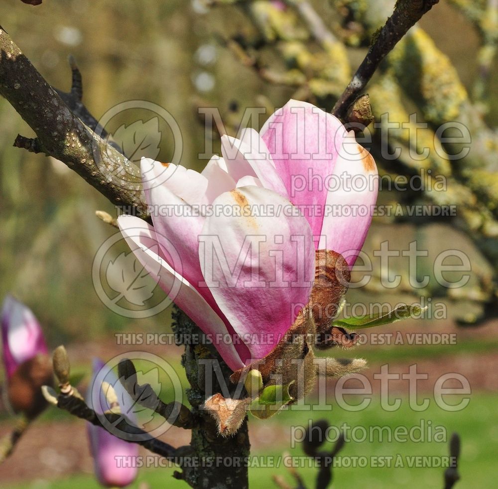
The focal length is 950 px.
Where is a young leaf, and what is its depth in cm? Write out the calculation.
Location: (381, 318)
Endpoints: (333, 325), (426, 308)
Size in pixels = √((426 − 333)² + (325 − 308)²) = 95 px
Actual size ≈ 3.9 cm
Depth = focal length × actual size ÷ size in pixels = 950 × 3.9 ÷ 95 = 39.0 cm
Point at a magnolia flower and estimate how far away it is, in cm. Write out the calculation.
Location: (253, 228)
Endpoints: (183, 309), (340, 124)
Size in pixels = √((340 − 183)² + (309 − 124)²) = 243 px
Actual size ≈ 10.0 cm
Depth = focal length × actual size ÷ size in pixels = 950 × 10.0 ÷ 243 = 39.1 cm
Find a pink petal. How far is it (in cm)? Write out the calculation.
Location: (260, 267)
Endpoints: (248, 186), (268, 352)
Size in pixels = √((268 − 248)² + (352 − 186)²) = 167 px
Actual size ≈ 6.7 cm
Depth = focal length × actual size ÷ size in pixels = 950 × 6.7 ÷ 167 = 38.1 cm
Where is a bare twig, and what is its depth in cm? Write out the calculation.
Location: (90, 416)
Endpoints: (54, 372), (173, 458)
Size in pixels = √((173 − 54)² + (458 − 372)²) = 147 px
Actual size ≈ 7.3 cm
Depth = focal length × actual size ÷ size in pixels = 950 × 7.3 ÷ 147 = 47.2 cm
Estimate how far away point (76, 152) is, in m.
0.409
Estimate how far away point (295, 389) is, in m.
0.394
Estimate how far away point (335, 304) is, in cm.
40.6
